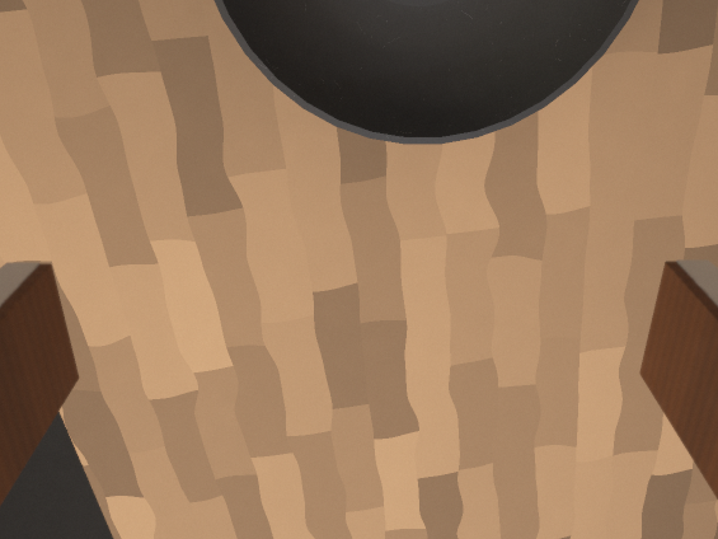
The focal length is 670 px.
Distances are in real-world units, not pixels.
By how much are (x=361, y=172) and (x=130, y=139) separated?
0.112 metres

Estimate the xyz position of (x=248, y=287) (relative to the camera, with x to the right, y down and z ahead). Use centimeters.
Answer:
(-6.0, 1.0, 36.5)

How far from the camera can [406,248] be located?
356 millimetres

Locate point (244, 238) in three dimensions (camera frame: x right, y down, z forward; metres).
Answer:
(-0.059, -0.016, 0.350)

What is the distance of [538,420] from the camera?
41.5cm

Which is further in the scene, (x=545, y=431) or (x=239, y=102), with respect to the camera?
(x=545, y=431)

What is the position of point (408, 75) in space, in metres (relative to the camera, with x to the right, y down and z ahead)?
(0.022, -0.086, 0.296)

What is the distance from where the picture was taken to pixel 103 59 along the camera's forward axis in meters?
0.306

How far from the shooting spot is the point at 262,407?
15.91 inches

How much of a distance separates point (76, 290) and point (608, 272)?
0.289 meters

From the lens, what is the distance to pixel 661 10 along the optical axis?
30.2 cm

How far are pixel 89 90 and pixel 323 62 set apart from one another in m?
0.112

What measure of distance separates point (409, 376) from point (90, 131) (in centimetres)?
21.7

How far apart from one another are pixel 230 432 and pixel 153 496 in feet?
0.247

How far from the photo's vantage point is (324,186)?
0.338 metres

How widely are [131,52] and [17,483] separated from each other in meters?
1.324

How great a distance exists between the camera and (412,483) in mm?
438

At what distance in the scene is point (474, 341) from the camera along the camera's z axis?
38.6 cm

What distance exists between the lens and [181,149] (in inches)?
12.87
